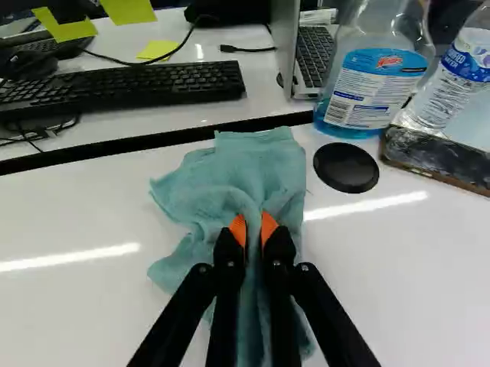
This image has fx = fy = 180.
Does the black disc span less than 61 mm in width?
A: Yes
B: No
-> B
For horizontal centring in the photo, must the black disc travel left or right?
A: right
B: left
-> B
